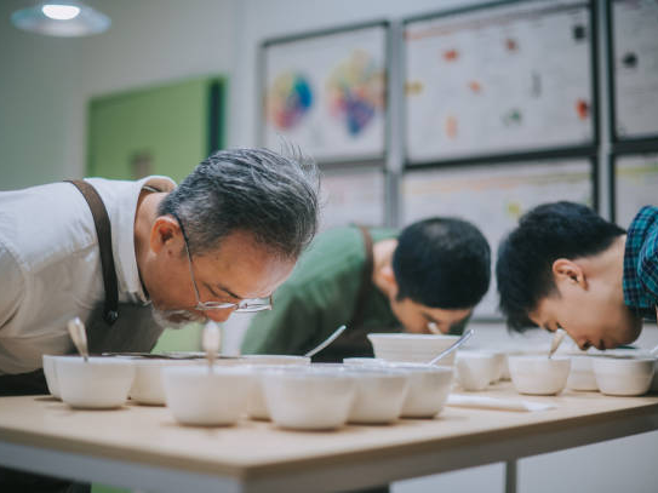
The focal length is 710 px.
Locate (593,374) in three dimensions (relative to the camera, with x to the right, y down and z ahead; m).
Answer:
(0.57, 0.28, 1.52)

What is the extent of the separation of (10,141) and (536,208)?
3235mm

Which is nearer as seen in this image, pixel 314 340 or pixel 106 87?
pixel 314 340

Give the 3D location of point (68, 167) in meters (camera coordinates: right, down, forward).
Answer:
(-1.56, -0.47, 4.21)

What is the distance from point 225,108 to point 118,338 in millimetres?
2423

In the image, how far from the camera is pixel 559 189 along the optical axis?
2.77 metres

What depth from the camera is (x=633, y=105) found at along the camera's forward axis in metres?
2.64

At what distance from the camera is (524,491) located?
2.75 metres

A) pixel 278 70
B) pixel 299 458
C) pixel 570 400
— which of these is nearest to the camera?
pixel 299 458

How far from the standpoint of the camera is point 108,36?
164 inches

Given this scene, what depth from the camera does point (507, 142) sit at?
288cm

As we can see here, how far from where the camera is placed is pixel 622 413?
47.5 inches

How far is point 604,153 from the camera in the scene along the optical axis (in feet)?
8.88

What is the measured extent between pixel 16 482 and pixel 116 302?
0.40 m

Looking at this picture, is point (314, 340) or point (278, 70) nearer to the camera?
point (314, 340)

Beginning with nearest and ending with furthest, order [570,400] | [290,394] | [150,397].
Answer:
1. [290,394]
2. [150,397]
3. [570,400]

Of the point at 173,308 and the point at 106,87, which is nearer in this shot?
the point at 173,308

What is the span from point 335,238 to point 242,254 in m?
1.09

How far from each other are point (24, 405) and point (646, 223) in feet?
4.35

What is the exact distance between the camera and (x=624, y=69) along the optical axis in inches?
105

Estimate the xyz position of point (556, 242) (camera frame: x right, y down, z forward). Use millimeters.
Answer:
(573, -9, 1776)

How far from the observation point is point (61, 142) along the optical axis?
4211 millimetres

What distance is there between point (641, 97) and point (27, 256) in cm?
229
